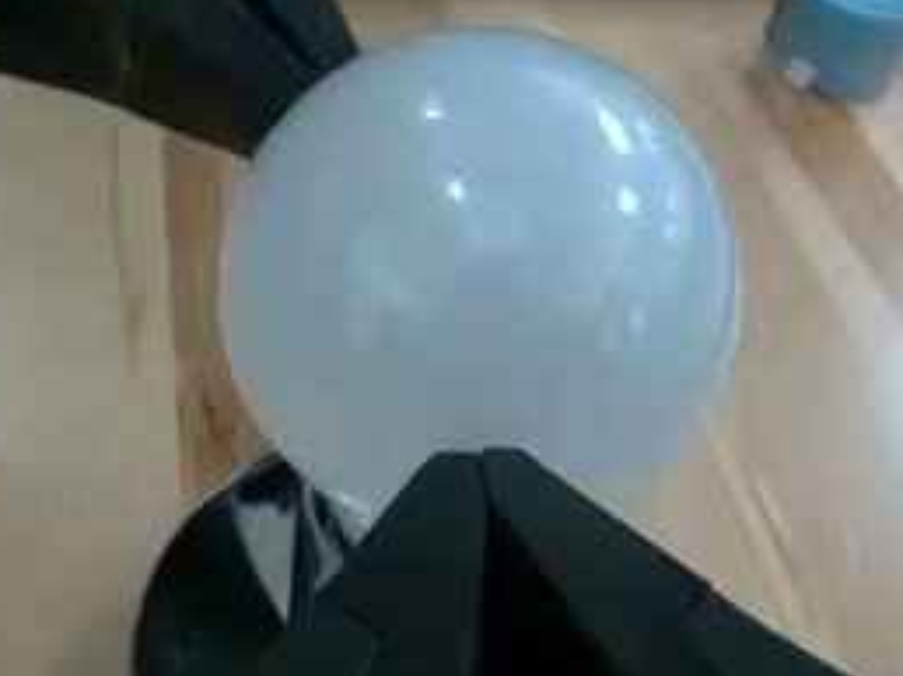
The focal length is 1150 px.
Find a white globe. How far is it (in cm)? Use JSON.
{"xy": [481, 267], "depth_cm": 12.4}
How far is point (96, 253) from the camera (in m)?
0.303
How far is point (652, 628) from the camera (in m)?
0.070
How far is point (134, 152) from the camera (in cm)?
33.3
